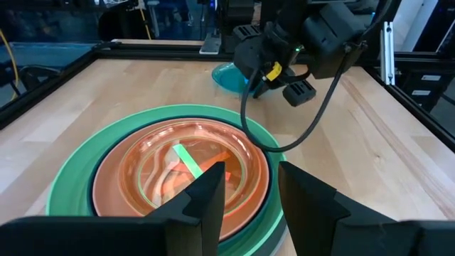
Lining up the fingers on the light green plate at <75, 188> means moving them 169 mm to the left and 80 mm down.
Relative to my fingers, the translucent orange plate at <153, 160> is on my left.
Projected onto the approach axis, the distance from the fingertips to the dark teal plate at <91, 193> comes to 88 mm.
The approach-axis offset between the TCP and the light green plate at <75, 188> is 102 mm.
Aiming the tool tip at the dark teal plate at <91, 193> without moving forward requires 143 mm to the left and 76 mm down.
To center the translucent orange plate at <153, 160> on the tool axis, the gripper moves 104 mm to the left and 74 mm down.
